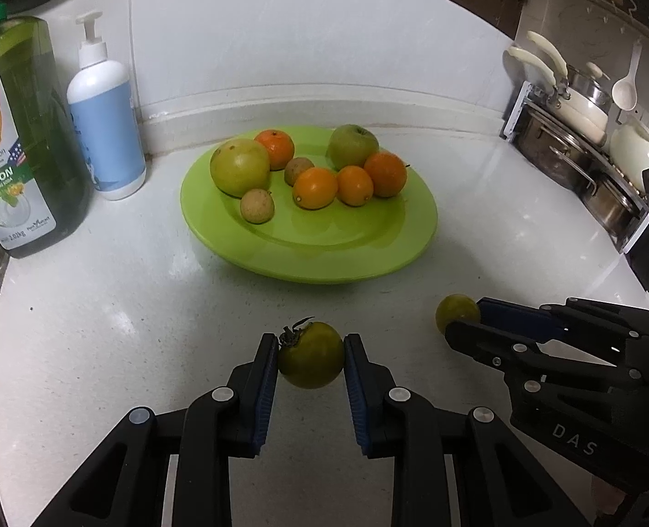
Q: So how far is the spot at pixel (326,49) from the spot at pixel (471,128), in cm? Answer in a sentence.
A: The real-world distance between the spot at pixel (326,49) and the spot at pixel (471,128) is approximately 36.3 cm.
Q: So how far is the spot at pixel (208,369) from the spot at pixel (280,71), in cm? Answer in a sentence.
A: The real-world distance between the spot at pixel (208,369) and the spot at pixel (280,71) is approximately 32.6 cm.
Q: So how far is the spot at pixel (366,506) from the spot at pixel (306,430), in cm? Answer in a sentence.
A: The real-world distance between the spot at pixel (366,506) and the spot at pixel (306,430) is approximately 5.3 cm.
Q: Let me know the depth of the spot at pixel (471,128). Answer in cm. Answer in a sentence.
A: The distance from the camera to the spot at pixel (471,128) is 48.1 cm.
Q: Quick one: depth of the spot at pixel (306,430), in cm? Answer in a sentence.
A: The spot at pixel (306,430) is at a depth of 12.5 cm.
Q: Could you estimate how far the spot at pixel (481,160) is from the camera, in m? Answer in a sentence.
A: Along the camera's viewing axis, the spot at pixel (481,160) is 0.396 m out.
